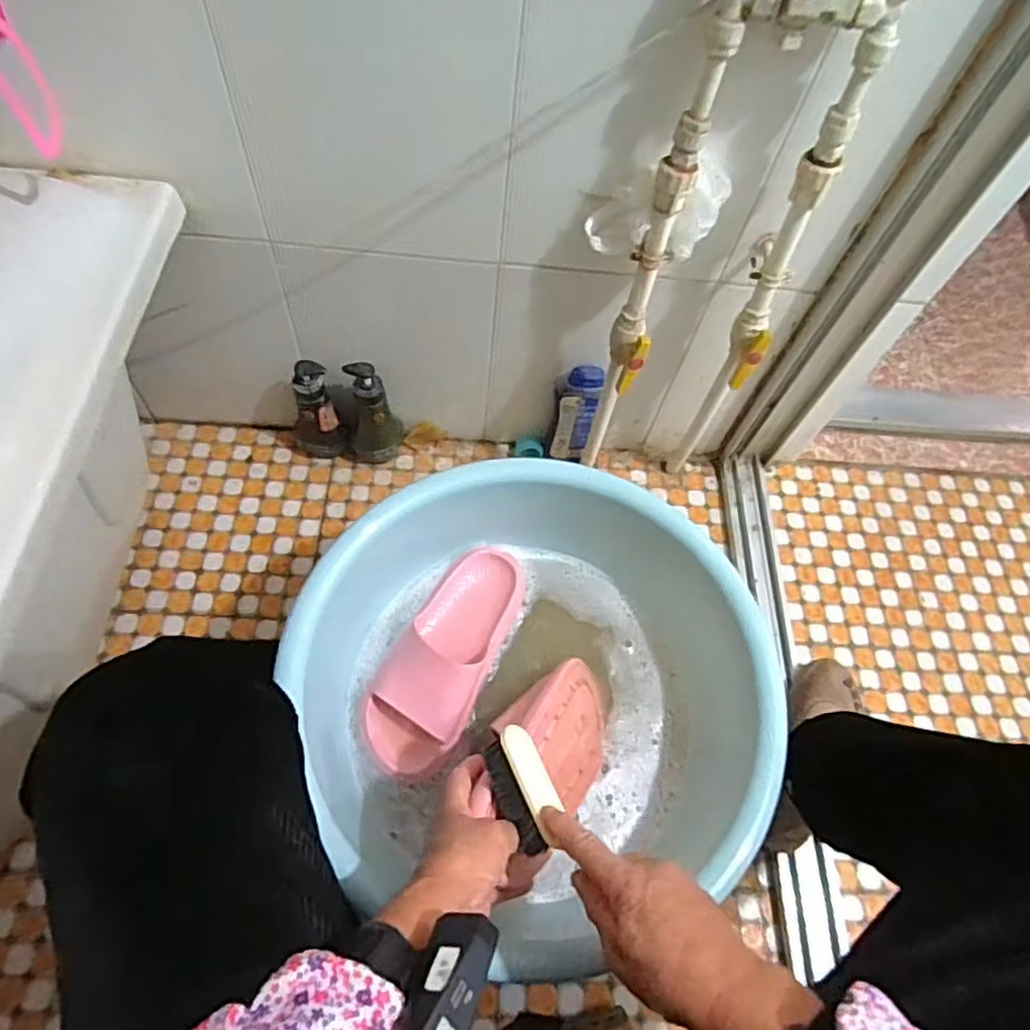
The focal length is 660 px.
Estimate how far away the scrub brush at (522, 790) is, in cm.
50.8
